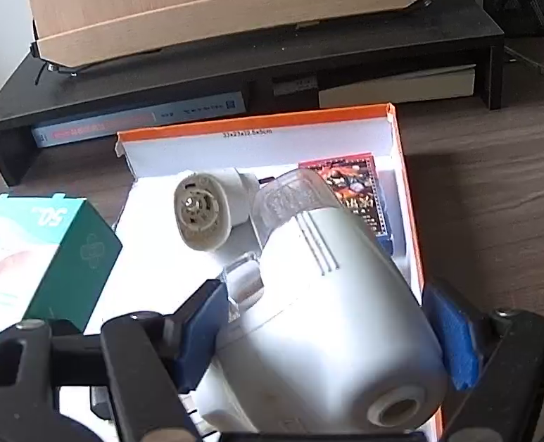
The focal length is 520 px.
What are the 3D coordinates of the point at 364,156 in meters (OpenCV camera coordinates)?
(0.069, -0.048, 0.389)

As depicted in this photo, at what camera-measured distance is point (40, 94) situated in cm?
45.8

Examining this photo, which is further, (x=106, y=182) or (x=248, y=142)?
(x=106, y=182)

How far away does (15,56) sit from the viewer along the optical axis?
62.1cm

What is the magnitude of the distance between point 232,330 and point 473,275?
9.41 inches

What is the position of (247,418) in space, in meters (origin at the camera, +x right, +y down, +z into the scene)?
(-0.006, 0.046, 0.117)

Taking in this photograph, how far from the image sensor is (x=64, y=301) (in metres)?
0.177

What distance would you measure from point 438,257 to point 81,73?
14.23 inches

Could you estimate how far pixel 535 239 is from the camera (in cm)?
32.5

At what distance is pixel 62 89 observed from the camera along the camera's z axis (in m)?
0.455

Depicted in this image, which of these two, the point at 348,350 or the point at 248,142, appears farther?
the point at 248,142

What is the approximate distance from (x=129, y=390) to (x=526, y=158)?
38.8 cm

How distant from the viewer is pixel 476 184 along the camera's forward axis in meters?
0.374

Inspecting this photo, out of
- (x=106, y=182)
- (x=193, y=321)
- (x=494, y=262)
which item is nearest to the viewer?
(x=193, y=321)

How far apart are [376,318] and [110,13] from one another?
435 millimetres

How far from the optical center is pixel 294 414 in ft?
0.370

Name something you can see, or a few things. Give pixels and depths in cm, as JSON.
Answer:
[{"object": "white handheld appliance", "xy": [326, 305], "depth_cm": 11.6}]

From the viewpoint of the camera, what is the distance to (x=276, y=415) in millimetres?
114
